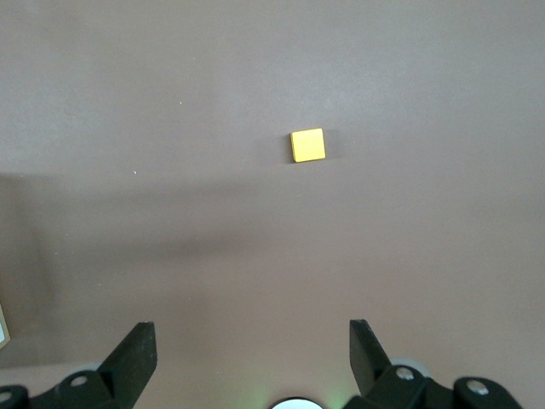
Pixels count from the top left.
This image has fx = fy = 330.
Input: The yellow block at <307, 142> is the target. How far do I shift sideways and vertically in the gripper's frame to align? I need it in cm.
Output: Right 6.9 cm; up 11.8 cm.
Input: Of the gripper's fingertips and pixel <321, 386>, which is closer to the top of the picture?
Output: The gripper's fingertips.
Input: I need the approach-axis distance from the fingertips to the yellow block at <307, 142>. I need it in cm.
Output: 39.1 cm.
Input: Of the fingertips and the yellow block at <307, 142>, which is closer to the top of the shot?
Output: The yellow block at <307, 142>.
